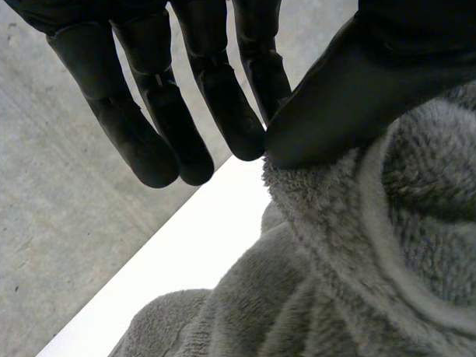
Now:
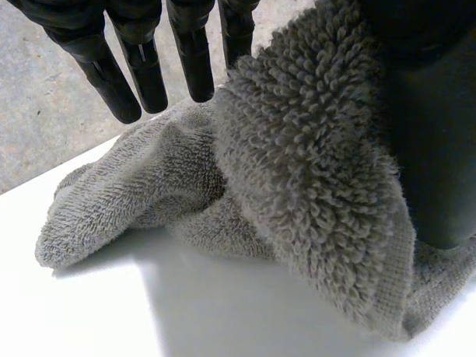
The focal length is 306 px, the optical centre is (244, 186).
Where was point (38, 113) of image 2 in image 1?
[16, 289]
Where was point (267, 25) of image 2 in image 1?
hidden
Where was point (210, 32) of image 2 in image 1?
hidden
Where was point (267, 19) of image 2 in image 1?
hidden
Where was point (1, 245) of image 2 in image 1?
out of view
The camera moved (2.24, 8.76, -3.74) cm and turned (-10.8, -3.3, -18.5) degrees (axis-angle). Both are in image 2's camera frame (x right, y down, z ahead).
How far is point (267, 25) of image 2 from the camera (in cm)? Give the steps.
Same point in image 1: hidden, so can't triangulate
Depth by eye ≈ 71.9 cm
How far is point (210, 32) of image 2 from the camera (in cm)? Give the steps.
Same point in image 1: hidden, so can't triangulate
Depth by eye ≈ 66.2 cm
